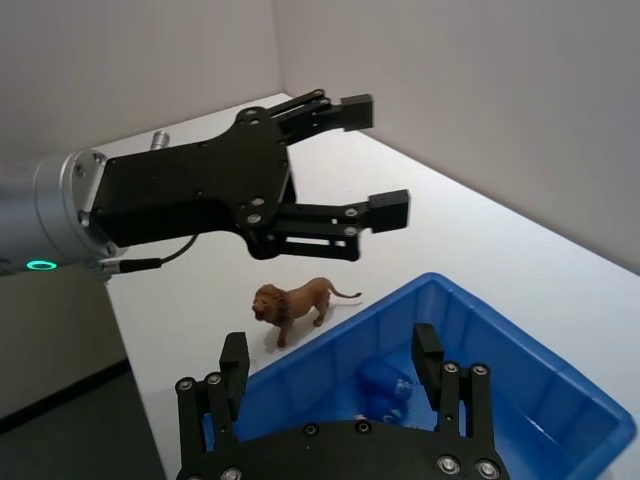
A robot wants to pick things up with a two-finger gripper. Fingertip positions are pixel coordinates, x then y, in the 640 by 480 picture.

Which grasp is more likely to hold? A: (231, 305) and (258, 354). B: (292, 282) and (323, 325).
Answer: B

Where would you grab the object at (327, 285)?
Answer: [[292, 287], [312, 313]]

